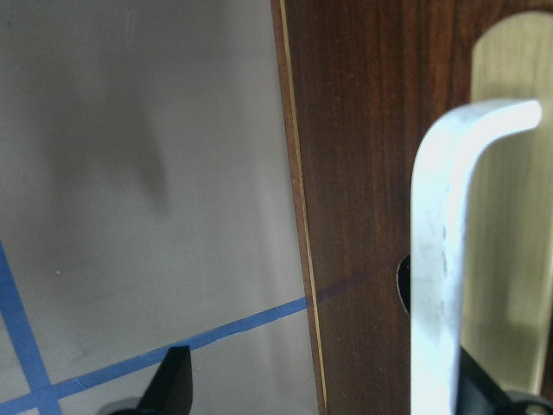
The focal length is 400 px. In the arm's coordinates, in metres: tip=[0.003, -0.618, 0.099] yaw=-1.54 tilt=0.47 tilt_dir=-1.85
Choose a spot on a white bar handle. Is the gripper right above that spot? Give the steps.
White bar handle: pixel (440, 258)
Going straight down, the gripper lands at: (227, 265)
Offset right in the picture ≈ 0.012 m
Offset up in the picture ≈ 0.055 m
Picture right, in the arm's axes = (cos(yaw), sin(yaw)) = (cos(-1.54), sin(-1.54)) = (0.031, -1.000)
Picture up, in the arm's axes = (-sin(yaw), cos(yaw)) = (1.000, 0.031)
Move = offset right * picture right + offset up * picture up = 0.012 * (0.031, -1.000) + 0.055 * (1.000, 0.031) = (0.055, -0.010) m
Goal = tip + move = (0.003, -0.618) + (0.055, -0.010) = (0.058, -0.628) m
Distance to move = sqrt(0.055^2 + (-0.010)^2) = 0.056 m
Lined up (within 0.02 m)? 0.056 >= 0.02, so no
